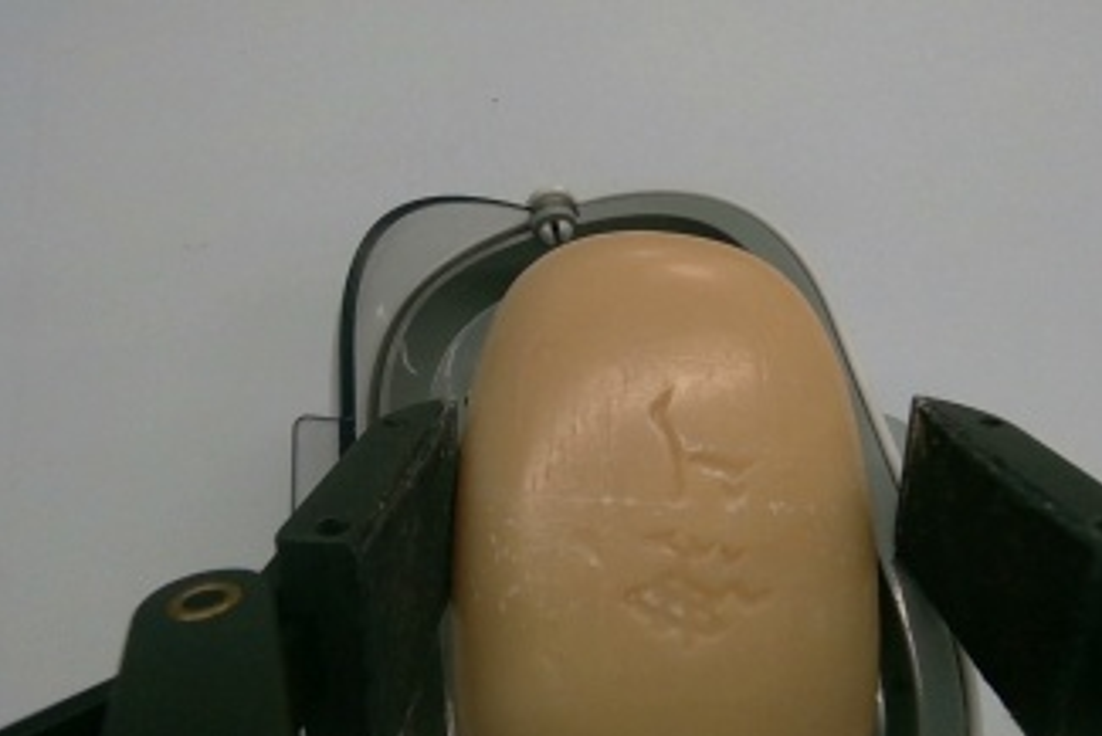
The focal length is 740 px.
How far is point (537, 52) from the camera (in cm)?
24.1
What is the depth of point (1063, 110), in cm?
24.7
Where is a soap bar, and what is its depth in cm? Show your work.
Pixel: (666, 561)
Endpoints: (459, 522), (869, 522)
Size in the image = 869 − 459 = 410 px
Physical size ≈ 4.9 cm
Depth = focal length × physical size / size in the image = 740 × 4.9 / 410 = 8.8 cm
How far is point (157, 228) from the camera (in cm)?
19.3
